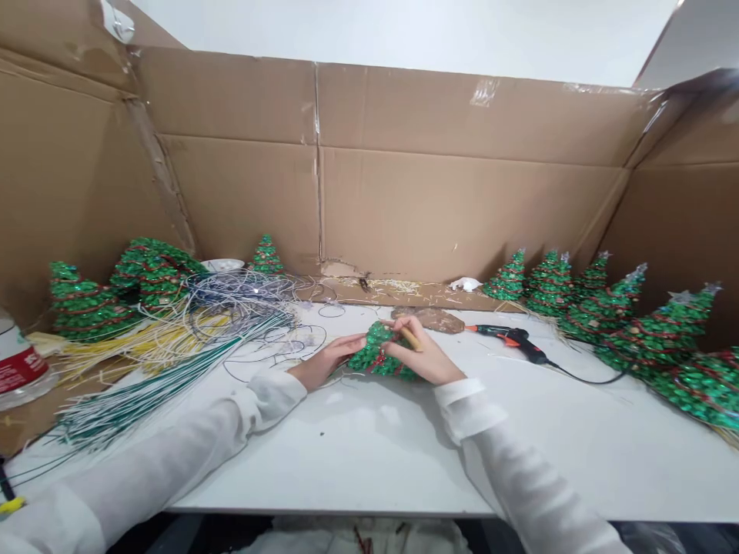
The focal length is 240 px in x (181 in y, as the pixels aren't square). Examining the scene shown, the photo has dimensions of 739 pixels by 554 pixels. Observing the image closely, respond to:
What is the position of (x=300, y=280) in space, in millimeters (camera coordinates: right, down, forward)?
(-196, 15, 698)

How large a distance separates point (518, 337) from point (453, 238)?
0.368 m

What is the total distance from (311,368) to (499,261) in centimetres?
64.7

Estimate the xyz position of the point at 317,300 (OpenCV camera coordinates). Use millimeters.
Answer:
(-125, 74, 592)

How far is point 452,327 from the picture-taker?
514 mm

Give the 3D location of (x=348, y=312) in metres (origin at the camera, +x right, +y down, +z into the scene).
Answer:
(-0.048, 0.108, 0.560)

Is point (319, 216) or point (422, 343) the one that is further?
point (319, 216)

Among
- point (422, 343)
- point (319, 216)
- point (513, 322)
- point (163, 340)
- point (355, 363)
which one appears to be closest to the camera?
point (422, 343)

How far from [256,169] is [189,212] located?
240 millimetres

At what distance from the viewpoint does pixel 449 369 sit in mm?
287

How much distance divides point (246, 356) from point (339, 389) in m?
0.171

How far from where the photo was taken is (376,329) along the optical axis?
0.360m

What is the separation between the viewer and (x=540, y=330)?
521 millimetres

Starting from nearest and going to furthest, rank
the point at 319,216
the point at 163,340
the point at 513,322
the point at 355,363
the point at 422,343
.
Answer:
the point at 422,343 < the point at 355,363 < the point at 163,340 < the point at 513,322 < the point at 319,216

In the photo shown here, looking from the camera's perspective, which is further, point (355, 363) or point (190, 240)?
point (190, 240)

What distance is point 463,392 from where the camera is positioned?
0.264 m

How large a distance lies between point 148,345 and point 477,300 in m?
0.687

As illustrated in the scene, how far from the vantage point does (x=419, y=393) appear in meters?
0.350

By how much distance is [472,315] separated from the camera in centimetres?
56.9

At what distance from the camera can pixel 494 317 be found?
56.6 cm

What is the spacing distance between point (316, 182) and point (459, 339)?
22.62 inches

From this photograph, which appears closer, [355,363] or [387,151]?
[355,363]

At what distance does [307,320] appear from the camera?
20.51 inches
